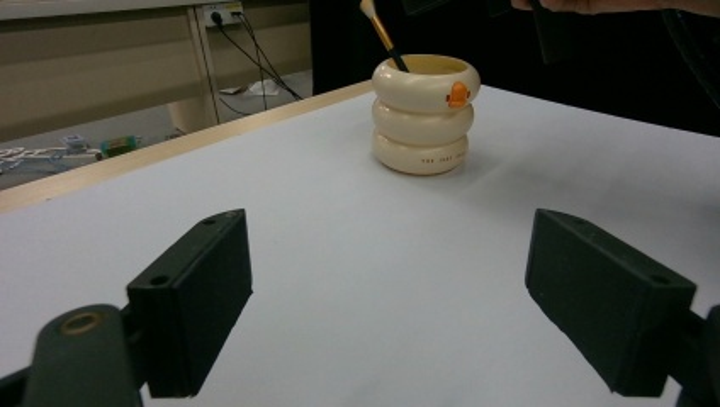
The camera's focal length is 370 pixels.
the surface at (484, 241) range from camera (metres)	0.295
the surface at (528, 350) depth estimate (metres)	0.214
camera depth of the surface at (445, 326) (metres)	0.227
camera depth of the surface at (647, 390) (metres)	0.070
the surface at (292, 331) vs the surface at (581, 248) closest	surface at (581, 248)
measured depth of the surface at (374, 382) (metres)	0.197
